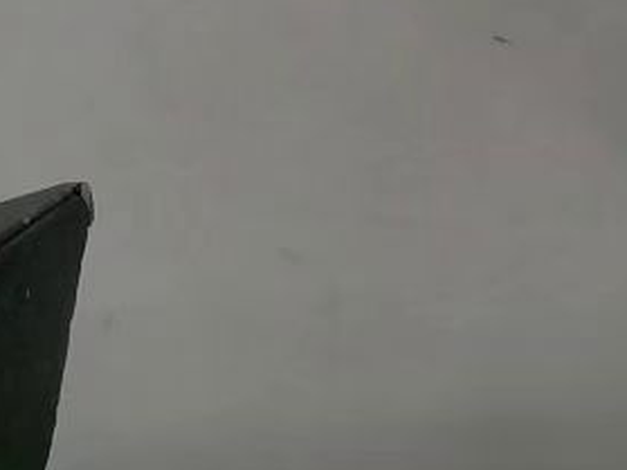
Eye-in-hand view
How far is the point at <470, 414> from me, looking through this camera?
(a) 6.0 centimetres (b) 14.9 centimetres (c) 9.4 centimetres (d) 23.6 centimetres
b
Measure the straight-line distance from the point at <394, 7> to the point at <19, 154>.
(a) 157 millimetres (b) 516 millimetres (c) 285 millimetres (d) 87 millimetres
d
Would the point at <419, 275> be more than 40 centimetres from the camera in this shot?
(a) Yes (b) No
b
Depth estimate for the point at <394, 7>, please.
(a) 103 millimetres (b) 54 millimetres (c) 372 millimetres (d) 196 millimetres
d
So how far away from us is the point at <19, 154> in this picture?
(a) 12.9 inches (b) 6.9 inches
b
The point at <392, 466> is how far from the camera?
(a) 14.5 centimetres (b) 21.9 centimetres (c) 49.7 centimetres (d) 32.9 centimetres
a
